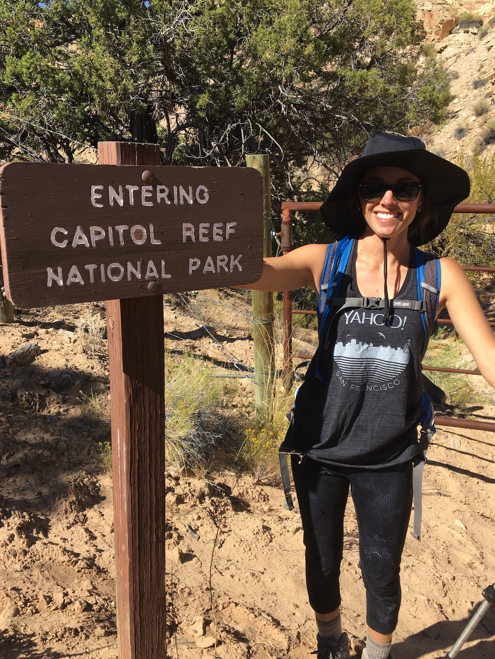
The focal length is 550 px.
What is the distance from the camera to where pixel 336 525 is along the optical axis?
1876 millimetres

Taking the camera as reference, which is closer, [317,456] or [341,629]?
[317,456]

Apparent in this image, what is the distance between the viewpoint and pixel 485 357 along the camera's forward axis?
1627 mm

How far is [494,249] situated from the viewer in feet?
30.3

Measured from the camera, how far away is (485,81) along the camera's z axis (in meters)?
18.8

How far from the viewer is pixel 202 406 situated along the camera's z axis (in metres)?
3.63

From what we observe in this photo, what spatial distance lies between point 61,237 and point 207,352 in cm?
389

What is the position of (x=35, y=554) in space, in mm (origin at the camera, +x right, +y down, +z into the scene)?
(-967, 1026, 2501)

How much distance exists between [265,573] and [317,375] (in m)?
1.43

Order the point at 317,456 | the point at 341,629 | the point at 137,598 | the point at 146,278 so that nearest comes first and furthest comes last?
1. the point at 146,278
2. the point at 137,598
3. the point at 317,456
4. the point at 341,629

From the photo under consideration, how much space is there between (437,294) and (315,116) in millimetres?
6588

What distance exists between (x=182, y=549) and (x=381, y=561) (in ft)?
4.11

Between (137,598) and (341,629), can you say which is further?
(341,629)

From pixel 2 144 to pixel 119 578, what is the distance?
712 centimetres

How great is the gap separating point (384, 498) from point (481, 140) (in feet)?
57.3

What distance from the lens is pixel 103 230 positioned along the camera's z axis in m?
1.18

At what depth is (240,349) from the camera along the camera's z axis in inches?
208

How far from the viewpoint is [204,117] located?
23.9 ft

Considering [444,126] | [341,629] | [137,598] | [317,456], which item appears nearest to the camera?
[137,598]

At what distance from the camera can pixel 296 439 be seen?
184cm

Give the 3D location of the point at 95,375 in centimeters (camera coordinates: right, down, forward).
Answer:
(-108, 33, 391)

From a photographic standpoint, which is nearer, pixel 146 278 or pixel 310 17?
pixel 146 278

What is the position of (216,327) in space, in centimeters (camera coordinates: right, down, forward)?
(-33, -2, 570)
